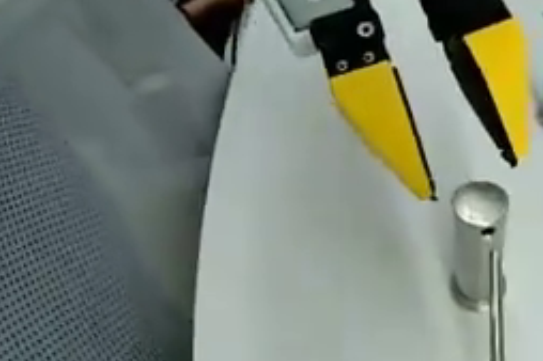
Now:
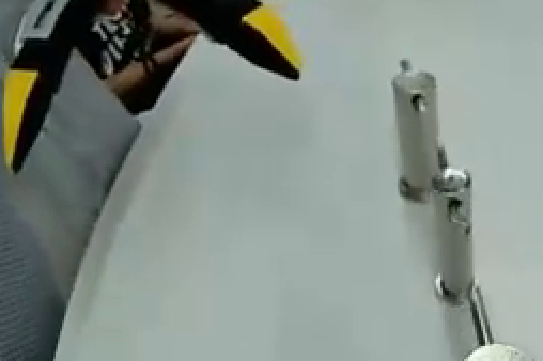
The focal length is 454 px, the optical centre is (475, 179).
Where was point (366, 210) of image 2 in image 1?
hidden
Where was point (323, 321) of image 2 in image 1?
[508, 235]
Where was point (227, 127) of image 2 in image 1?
hidden
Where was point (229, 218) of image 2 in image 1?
hidden
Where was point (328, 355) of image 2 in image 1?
[520, 262]
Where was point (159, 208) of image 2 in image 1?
[291, 148]
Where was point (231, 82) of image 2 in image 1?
hidden
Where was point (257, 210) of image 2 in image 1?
hidden
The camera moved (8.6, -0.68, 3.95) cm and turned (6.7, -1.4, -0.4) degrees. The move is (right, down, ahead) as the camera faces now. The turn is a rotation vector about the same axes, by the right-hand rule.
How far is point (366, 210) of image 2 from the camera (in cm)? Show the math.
Same point in image 1: hidden, so can't triangulate
Depth by eye ≈ 22.9 cm
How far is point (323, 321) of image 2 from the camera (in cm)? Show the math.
Same point in image 1: (508, 235)
Lens distortion: too large to triangulate
Depth by eye ≈ 17.9 cm
